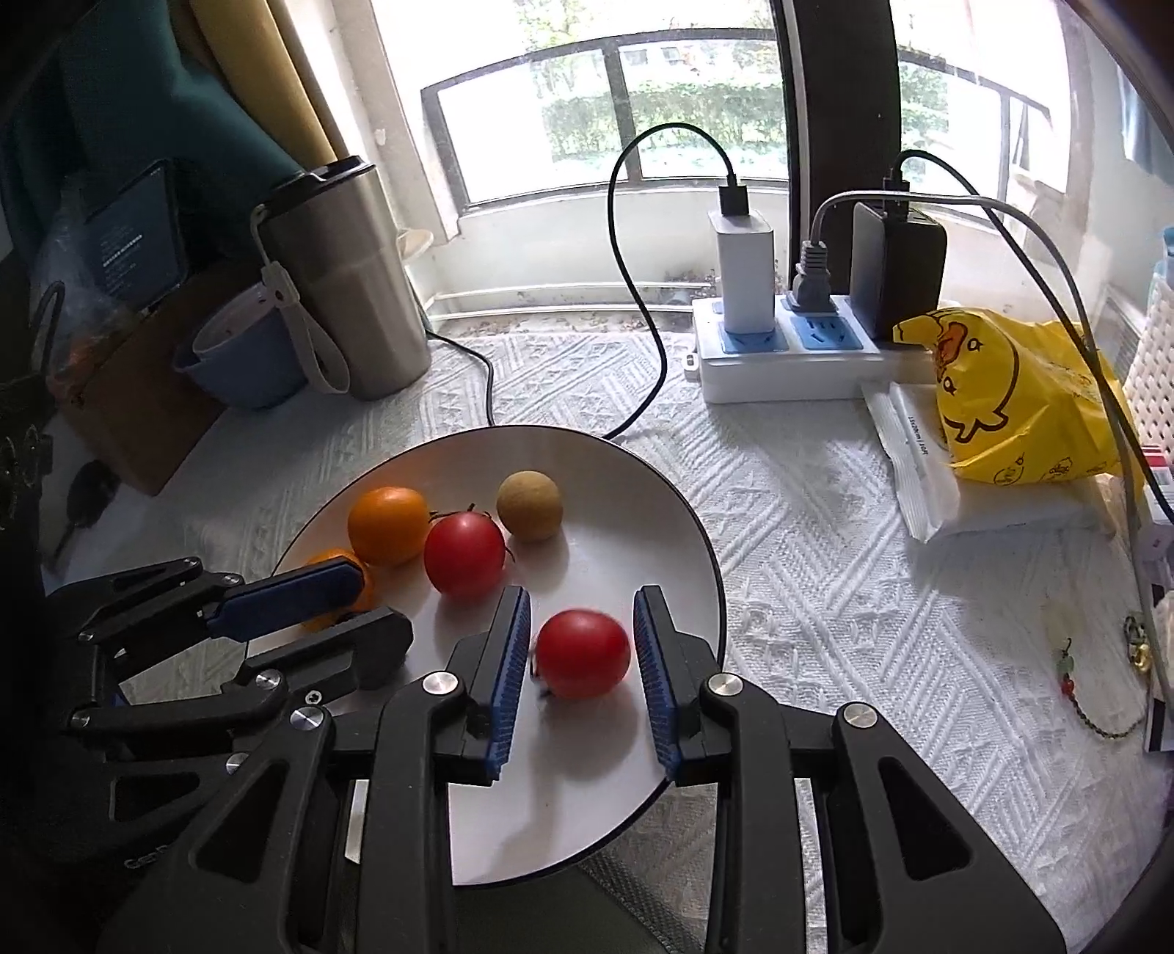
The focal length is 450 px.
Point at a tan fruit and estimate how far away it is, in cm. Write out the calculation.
Position in the image: (527, 498)
Opposite edges: (523, 471), (535, 540)
Apparent size = √((535 − 523)² + (540 − 471)²) = 70 px
True size ≈ 2.7 cm
Depth = focal length × true size ÷ apparent size = 450 × 2.7 ÷ 70 = 17.4 cm
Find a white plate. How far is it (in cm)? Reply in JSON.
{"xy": [580, 776], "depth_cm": 10.9}
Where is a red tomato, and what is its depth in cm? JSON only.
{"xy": [585, 650], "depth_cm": 11.2}
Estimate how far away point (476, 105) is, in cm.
129.8
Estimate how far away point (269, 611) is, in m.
0.120
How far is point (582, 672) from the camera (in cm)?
11.2
